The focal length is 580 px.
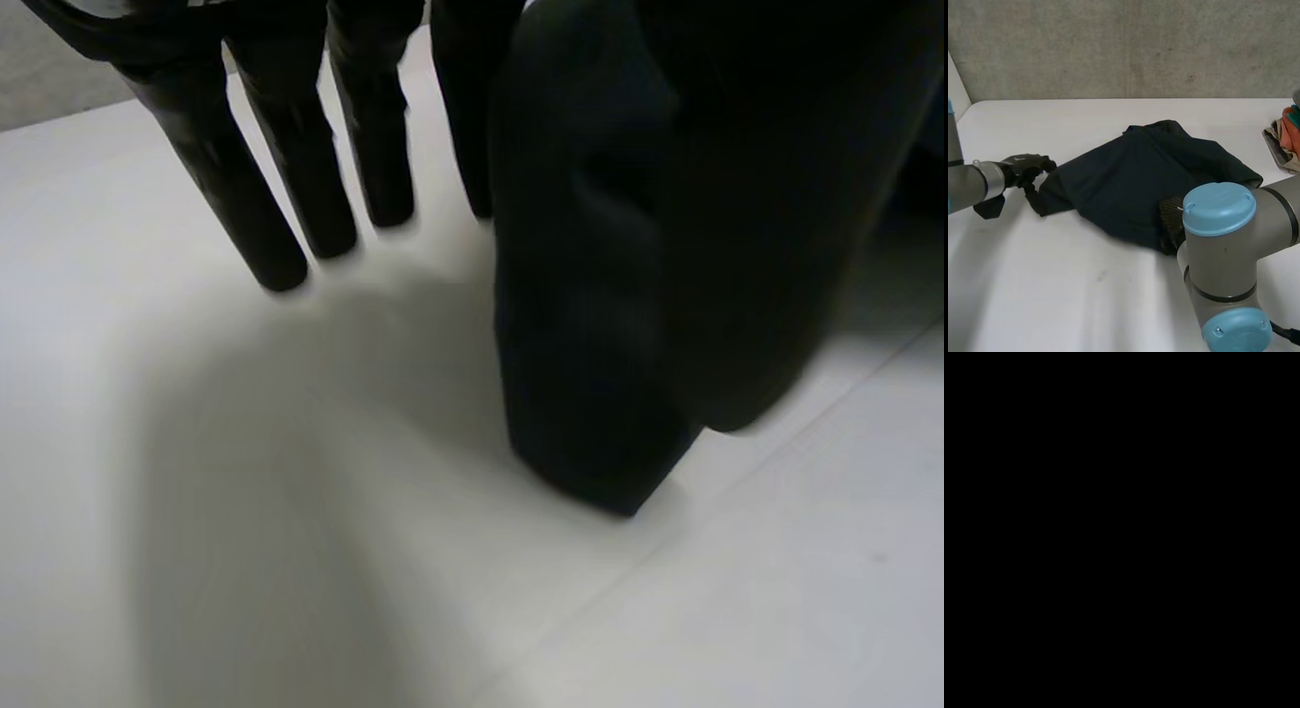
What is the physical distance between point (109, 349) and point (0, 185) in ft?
0.605

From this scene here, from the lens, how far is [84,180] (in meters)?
0.383

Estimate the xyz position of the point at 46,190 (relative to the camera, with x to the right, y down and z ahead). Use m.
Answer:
(-0.279, -0.110, 0.375)

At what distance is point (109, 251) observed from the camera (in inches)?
13.45

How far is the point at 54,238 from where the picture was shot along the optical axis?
1.139ft

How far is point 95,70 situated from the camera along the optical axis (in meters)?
0.458

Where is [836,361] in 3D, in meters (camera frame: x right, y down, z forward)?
(0.183, 0.002, 0.289)

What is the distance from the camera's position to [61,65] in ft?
1.463

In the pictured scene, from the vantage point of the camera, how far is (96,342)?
0.298 metres

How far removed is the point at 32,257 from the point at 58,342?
79mm

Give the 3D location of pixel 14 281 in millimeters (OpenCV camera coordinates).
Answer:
(-259, -44, 324)

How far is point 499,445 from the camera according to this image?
0.259m

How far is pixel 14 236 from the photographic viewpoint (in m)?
0.347

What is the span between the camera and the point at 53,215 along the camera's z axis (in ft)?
1.182
